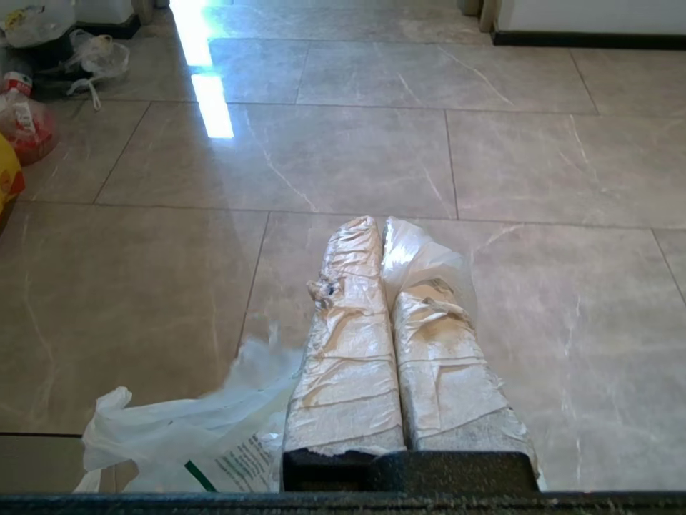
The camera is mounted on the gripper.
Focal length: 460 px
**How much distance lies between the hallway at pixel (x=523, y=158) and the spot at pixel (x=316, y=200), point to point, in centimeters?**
~54.0 centimeters

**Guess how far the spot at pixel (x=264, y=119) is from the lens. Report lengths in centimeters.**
~127.8 centimeters

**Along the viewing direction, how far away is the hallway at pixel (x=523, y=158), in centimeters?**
~116.7 centimeters

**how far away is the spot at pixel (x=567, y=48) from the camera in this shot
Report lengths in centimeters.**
~151.3 centimeters

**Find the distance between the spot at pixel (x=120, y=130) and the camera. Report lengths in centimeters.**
~125.5 centimeters

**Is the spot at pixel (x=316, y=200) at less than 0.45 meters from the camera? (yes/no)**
no

